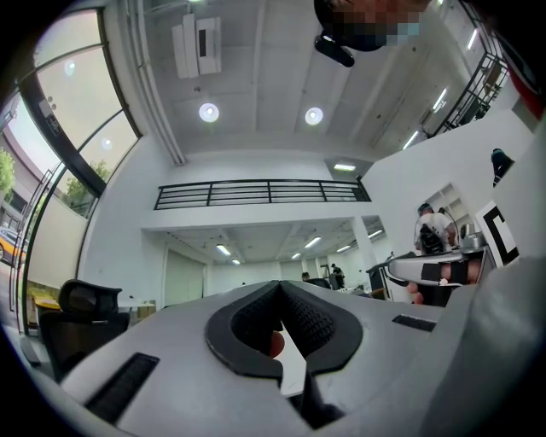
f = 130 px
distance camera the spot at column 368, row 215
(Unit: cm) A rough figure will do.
The z-distance from the camera to the spot at column 368, row 215 is 313 centimetres.
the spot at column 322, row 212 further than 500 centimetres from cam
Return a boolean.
false
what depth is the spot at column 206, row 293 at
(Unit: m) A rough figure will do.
From the viewpoint of this photo, the spot at column 206, row 293 is 5.12 metres away.
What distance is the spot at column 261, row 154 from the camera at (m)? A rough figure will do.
The spot at column 261, row 154 is at a depth of 3.82 metres.
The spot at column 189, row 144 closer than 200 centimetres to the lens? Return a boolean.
false
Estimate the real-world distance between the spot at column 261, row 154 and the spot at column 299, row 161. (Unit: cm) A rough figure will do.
The Euclidean distance from the spot at column 261, row 154 to the spot at column 299, row 161 measures 127 centimetres.
